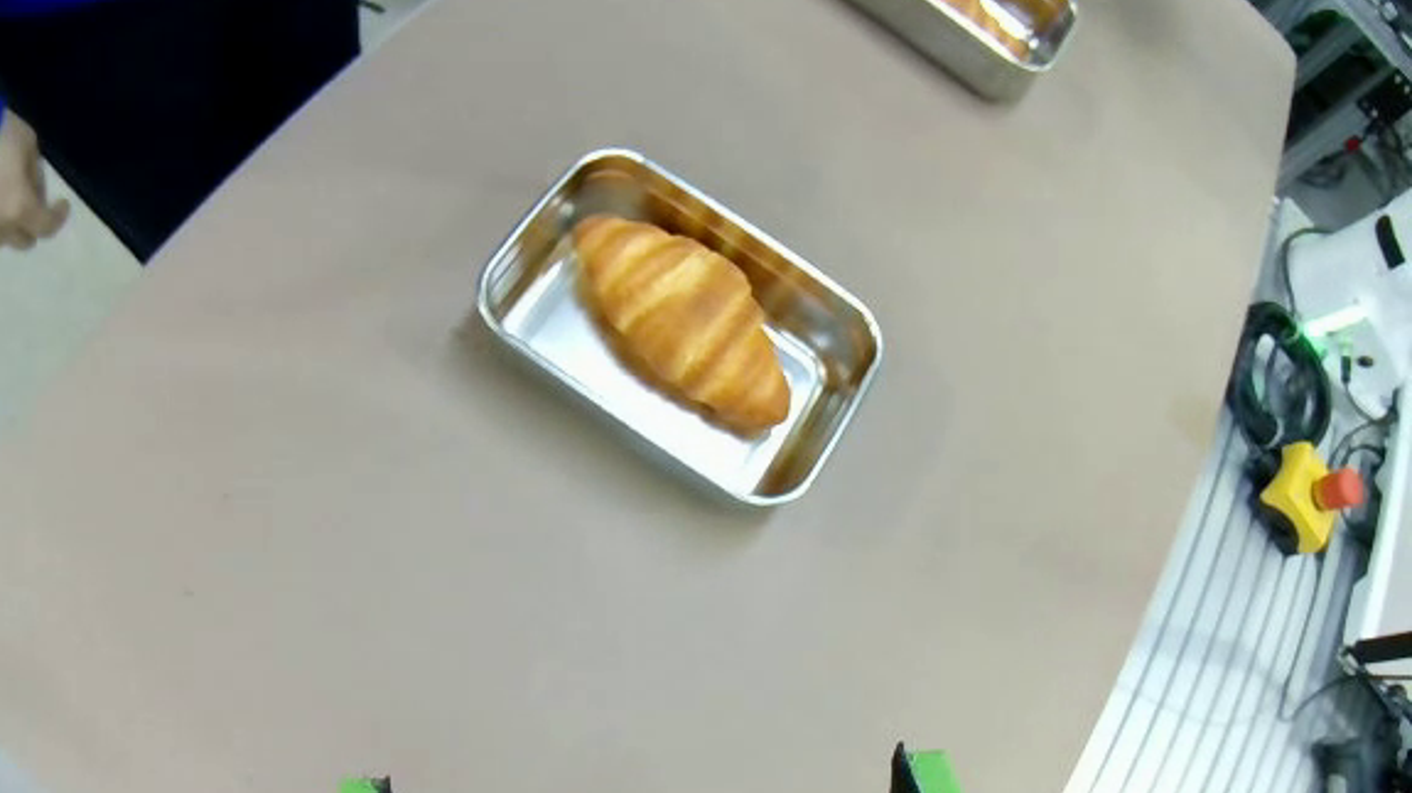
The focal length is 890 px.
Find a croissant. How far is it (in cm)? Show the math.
Pixel: (681, 317)
Opposite edges: (572, 254), (784, 378)
Size in pixels = sqrt((784 - 572)^2 + (378 - 254)^2) = 246 px
Real size ≈ 12.9 cm
Distance = focal length * real size / size in pixels = 890 * 12.9 / 246 = 46.7 cm
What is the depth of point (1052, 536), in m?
0.50
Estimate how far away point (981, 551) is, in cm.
48.6
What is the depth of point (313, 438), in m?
0.43
